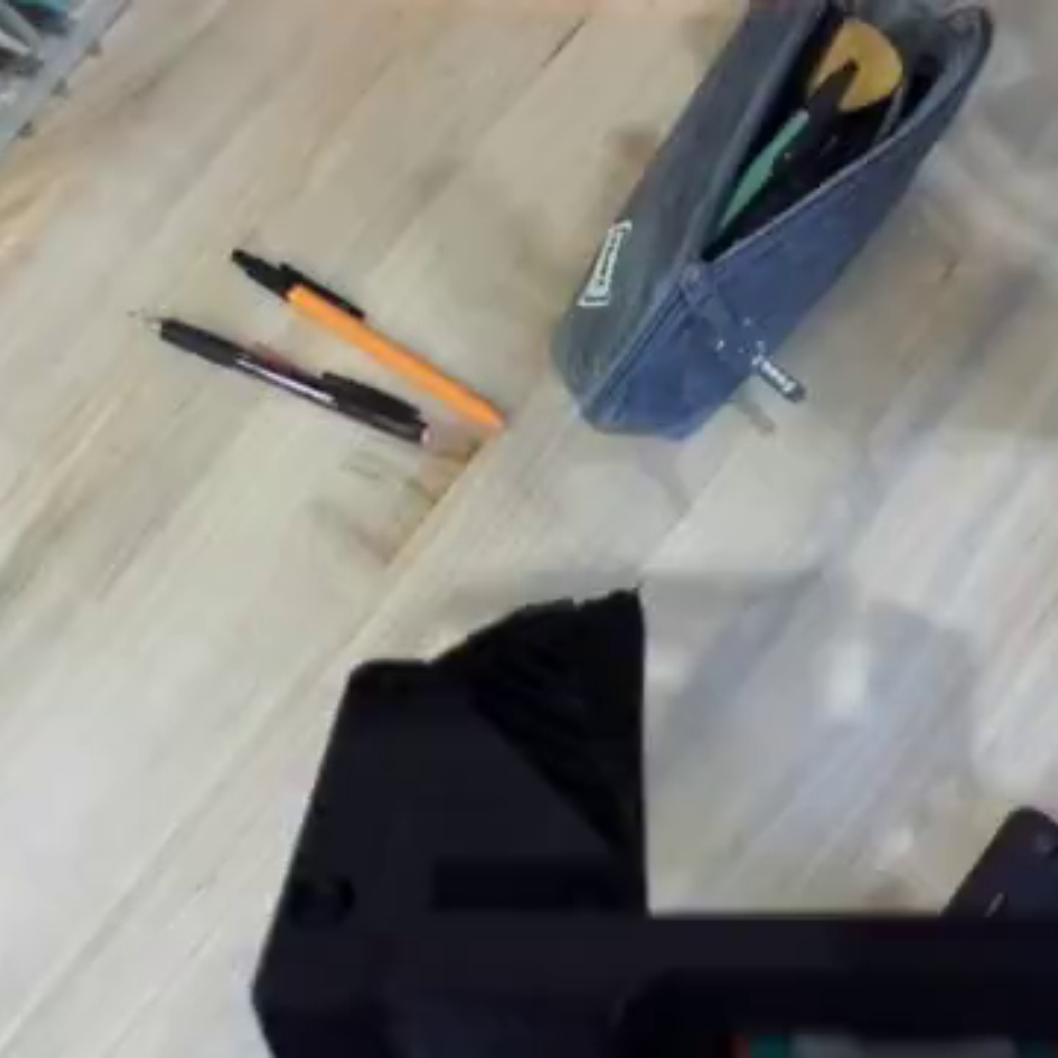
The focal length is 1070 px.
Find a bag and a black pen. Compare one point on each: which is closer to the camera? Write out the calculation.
Bag: at (697, 295), depth: about 40.1 cm
Black pen: at (357, 401), depth: about 48.0 cm
Comparison: 40.1 < 48.0
Closer: bag
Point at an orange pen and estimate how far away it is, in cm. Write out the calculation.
Pixel: (312, 298)
Edges: (235, 251), (504, 420)
Span in the image = sqrt((504 - 235)^2 + (420 - 251)^2) = 318 px
Physical span: about 14.5 cm
Depth = focal length * physical span / span in the image = 1070 * 14.5 / 318 = 48.8 cm
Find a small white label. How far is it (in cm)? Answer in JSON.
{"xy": [601, 283], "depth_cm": 44.7}
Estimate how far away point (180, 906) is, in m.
0.461
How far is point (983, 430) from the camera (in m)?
0.491
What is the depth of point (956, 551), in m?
0.485
